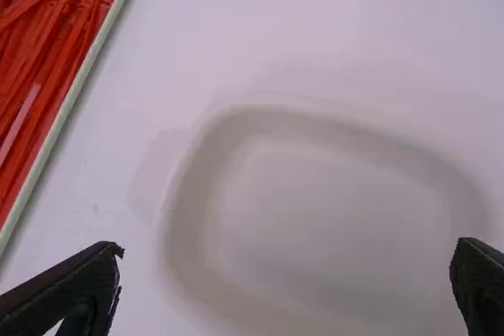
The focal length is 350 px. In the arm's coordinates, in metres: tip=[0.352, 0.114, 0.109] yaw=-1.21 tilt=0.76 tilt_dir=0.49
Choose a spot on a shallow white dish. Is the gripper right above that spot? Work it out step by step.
Shallow white dish: pixel (327, 208)
Where the gripper would land: (315, 247)
Gap right in the image ≈ 0.009 m
Gap up in the image ≈ 0.026 m
Image right, in the arm's axes = (cos(yaw), sin(yaw)) = (cos(-1.21), sin(-1.21)) = (0.353, -0.936)
Image up, in the arm's axes = (-sin(yaw), cos(yaw)) = (0.936, 0.353)
Move = gap right × image right + gap up × image up = 0.009 × (0.353, -0.936) + 0.026 × (0.936, 0.353) = (0.028, 0.001) m
New position = tip + move = (0.352, 0.114) + (0.028, 0.001) = (0.380, 0.115) m
Distance to move = √(0.028² + 0.001²) = 0.028 m
Lined up (within 0.02 m)? 0.028 ≥ 0.02, so no
